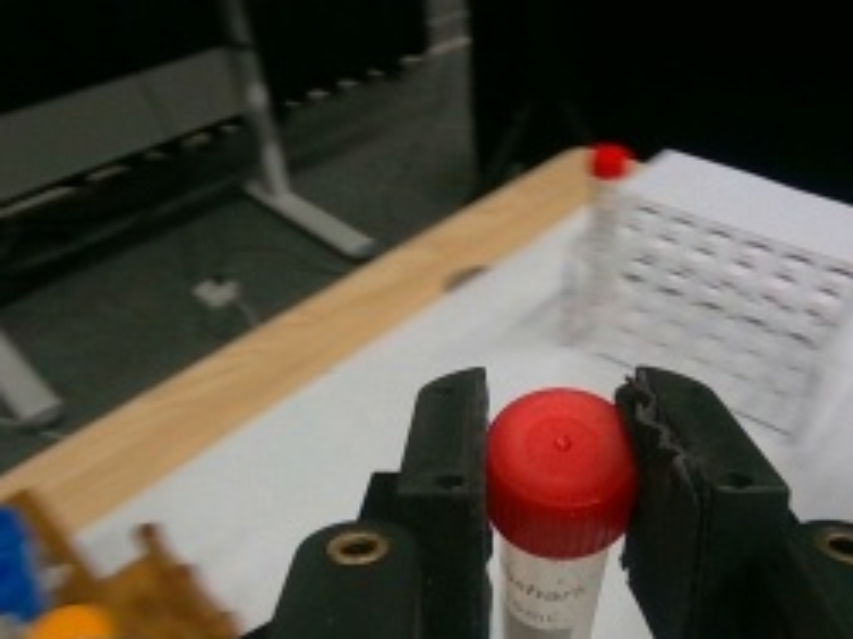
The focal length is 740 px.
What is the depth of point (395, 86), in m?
2.48
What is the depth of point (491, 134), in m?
1.62
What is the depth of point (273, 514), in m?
0.39
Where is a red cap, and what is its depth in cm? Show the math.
Location: (562, 460)
Edge pixels: (560, 389), (560, 559)
Apparent span = 559 − 389 = 170 px
Real span ≈ 2.2 cm
Distance = focal length × real span ÷ apparent span = 740 × 2.2 ÷ 170 = 9.6 cm
